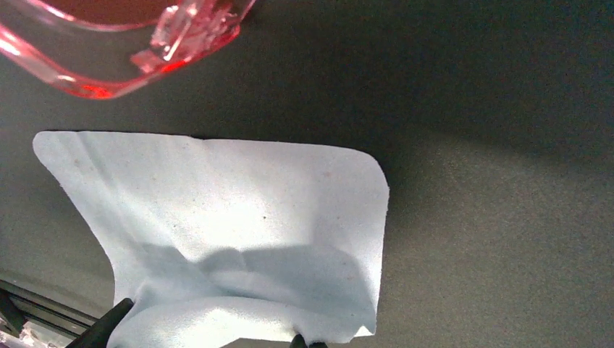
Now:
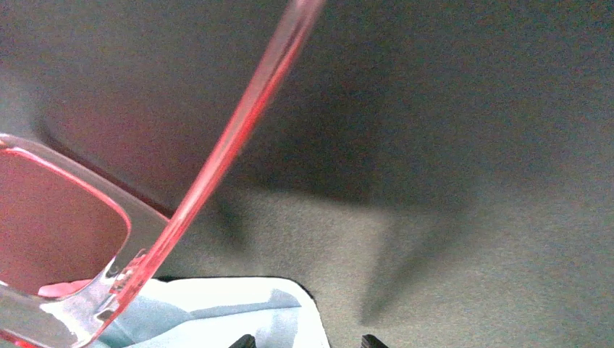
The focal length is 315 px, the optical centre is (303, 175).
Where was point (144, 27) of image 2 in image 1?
out of view
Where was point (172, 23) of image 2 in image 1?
out of view
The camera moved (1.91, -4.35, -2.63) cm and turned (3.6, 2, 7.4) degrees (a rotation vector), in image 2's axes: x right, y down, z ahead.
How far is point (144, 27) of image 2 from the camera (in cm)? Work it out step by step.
In image 1: out of view, so can't triangulate
Depth by eye ≈ 7.1 cm
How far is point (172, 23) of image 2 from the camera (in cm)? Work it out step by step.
In image 1: out of view, so can't triangulate
Depth by eye ≈ 6.9 cm
